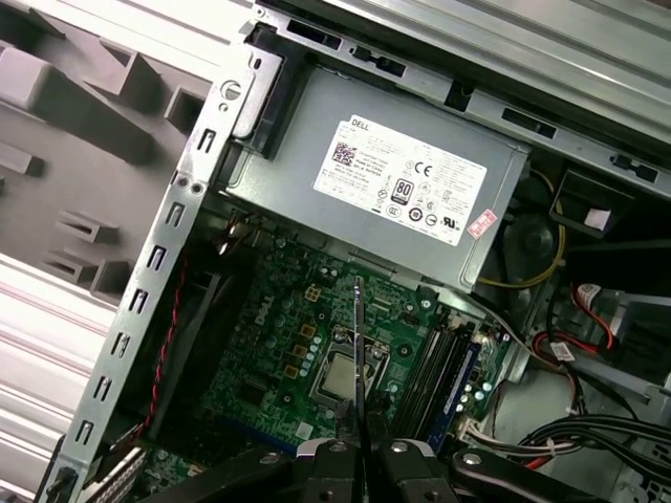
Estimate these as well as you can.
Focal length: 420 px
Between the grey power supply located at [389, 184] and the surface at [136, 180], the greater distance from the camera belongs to the surface at [136, 180].
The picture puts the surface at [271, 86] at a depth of 19.6 cm.
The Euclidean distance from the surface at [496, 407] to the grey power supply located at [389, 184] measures 23.8 cm.
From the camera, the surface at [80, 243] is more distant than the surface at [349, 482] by 26.3 cm.
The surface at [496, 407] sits 34.5 cm from the camera.
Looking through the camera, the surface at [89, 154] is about 36.0 cm away.
